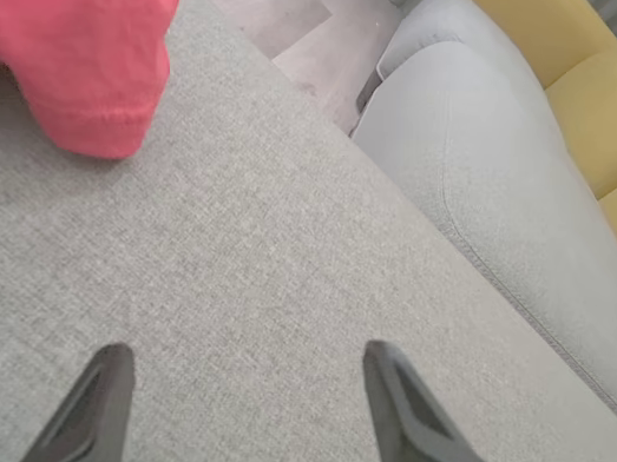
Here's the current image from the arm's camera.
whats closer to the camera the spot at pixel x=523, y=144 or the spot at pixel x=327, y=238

the spot at pixel x=327, y=238

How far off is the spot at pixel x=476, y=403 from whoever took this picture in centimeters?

approximately 26.1 centimetres

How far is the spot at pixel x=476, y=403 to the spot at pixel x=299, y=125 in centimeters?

approximately 17.6 centimetres

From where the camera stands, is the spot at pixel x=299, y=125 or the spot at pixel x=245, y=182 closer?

the spot at pixel x=245, y=182

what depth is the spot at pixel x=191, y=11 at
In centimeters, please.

approximately 33.6 centimetres

